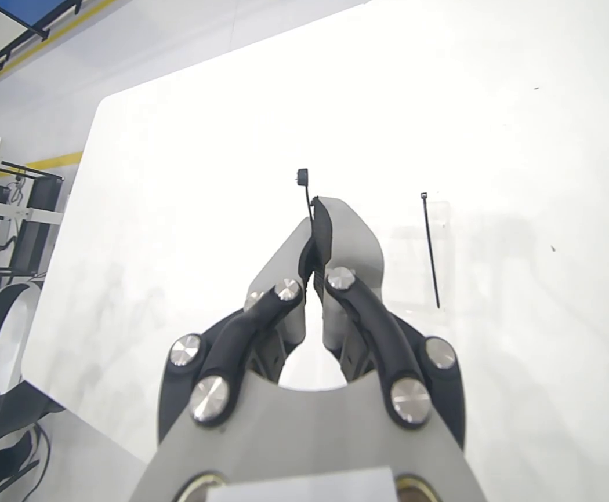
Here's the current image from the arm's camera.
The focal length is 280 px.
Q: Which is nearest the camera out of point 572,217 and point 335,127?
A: Point 572,217
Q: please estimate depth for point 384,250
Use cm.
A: ~24.9 centimetres
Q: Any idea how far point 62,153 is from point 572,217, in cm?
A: ~299.3 centimetres
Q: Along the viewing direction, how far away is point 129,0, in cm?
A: ~188.4 centimetres
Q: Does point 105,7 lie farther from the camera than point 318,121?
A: Yes
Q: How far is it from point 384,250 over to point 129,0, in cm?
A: ~294.2 centimetres
